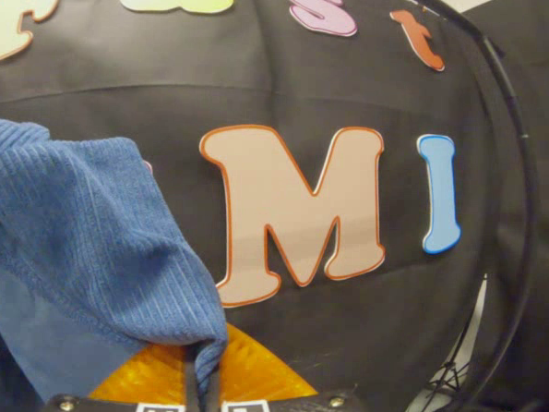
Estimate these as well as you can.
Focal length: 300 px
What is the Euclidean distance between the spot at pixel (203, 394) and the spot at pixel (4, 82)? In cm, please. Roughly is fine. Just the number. 59
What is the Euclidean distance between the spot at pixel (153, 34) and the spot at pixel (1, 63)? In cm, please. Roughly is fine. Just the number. 31
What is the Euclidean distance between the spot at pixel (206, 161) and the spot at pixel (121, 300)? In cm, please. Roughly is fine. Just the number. 34
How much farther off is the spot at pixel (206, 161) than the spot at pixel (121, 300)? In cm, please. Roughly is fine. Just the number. 31
